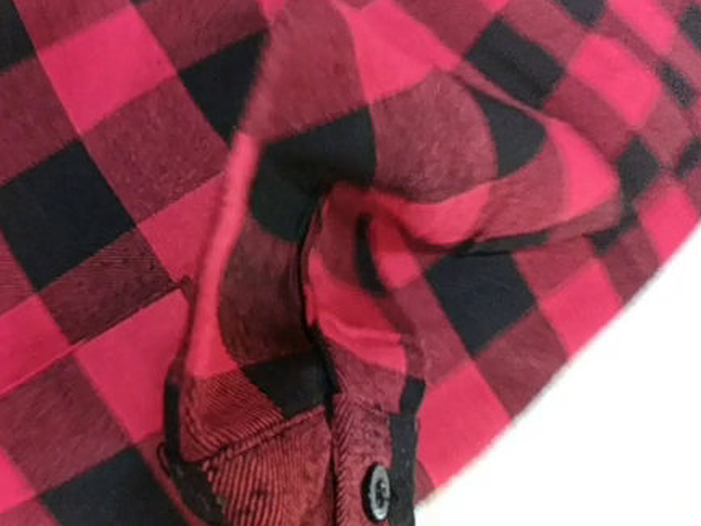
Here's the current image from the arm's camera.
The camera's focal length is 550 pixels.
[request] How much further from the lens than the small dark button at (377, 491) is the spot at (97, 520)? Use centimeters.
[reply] by 3.7 cm
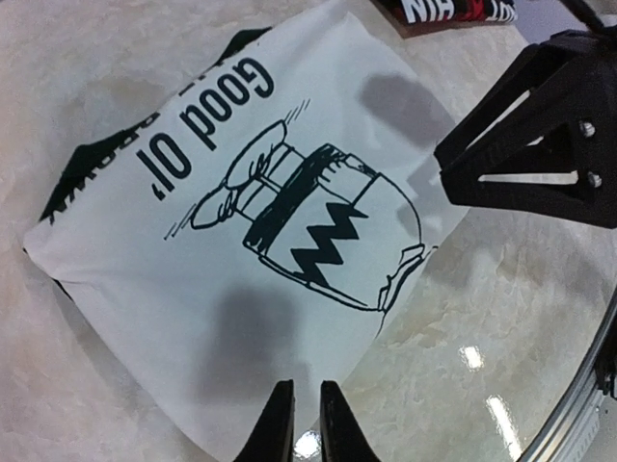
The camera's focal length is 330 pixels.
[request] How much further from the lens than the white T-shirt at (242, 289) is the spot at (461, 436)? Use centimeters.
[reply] by 5.4 cm
